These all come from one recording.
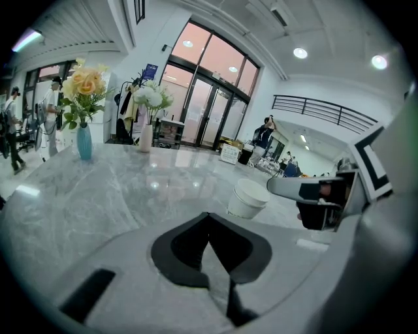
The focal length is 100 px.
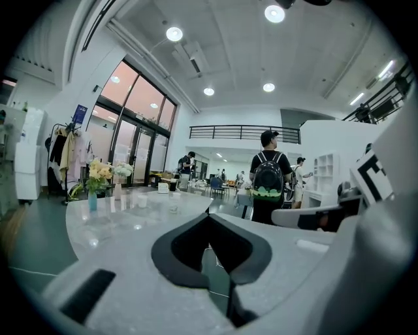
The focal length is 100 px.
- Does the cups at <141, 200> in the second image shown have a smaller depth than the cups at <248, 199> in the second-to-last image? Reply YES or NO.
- NO
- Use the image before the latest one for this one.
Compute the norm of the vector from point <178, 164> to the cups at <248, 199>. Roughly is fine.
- 0.3 m
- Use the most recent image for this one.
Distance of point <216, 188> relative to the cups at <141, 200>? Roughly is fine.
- 3.6 m
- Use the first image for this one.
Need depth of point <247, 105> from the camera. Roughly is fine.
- 3.9 m
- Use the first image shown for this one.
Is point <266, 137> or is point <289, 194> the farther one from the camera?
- point <266, 137>
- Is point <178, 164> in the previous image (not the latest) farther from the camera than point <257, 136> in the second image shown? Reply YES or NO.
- NO
